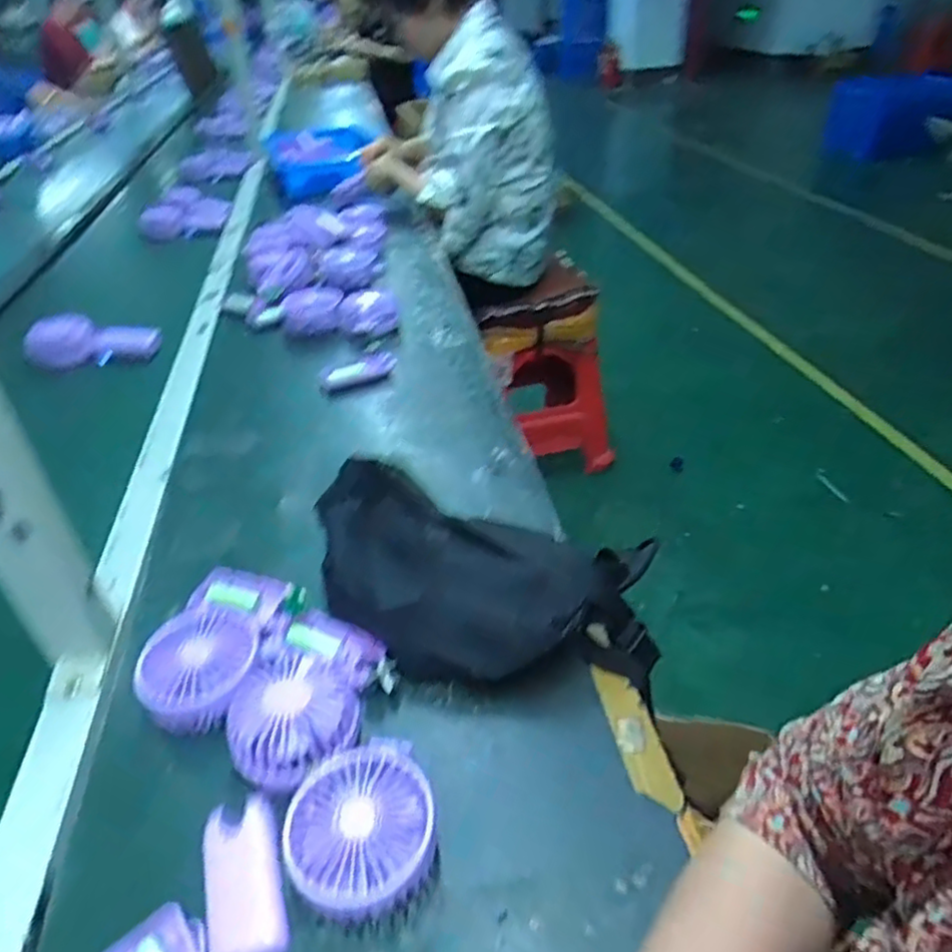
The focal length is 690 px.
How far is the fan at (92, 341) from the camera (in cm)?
105.2
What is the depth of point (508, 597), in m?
0.506
